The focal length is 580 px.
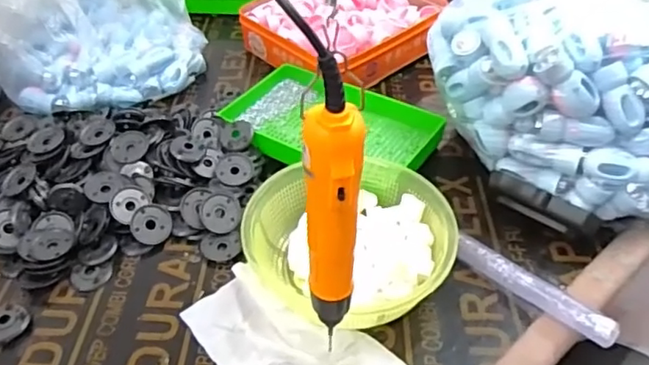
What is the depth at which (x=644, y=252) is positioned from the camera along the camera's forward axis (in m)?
0.60

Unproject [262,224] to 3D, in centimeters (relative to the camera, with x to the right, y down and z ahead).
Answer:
(-6.3, 4.0, 57.5)

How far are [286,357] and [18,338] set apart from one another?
0.817 ft

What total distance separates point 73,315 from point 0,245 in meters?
0.12

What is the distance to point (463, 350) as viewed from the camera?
0.53m

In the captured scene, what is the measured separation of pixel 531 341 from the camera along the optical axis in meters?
0.53

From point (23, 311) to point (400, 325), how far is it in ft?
1.16

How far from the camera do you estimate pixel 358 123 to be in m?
0.33

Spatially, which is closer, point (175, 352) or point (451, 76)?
point (175, 352)

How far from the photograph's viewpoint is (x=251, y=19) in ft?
2.82

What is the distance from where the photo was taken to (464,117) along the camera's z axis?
2.060ft

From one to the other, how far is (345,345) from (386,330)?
41 millimetres

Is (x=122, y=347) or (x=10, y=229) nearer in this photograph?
(x=122, y=347)

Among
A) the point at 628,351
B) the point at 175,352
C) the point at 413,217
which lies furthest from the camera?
the point at 628,351

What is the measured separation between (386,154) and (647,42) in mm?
284

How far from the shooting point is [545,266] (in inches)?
23.25

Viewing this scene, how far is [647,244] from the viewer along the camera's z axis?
609 mm

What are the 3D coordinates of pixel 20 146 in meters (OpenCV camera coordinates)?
(-0.363, -0.044, 0.669)

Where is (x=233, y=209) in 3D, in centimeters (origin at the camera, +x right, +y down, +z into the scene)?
(-9.9, 2.7, 62.2)

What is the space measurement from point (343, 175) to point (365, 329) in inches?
9.22

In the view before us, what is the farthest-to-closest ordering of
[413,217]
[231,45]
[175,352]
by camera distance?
1. [231,45]
2. [413,217]
3. [175,352]

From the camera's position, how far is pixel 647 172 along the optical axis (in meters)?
0.56

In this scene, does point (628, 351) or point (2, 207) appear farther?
point (628, 351)
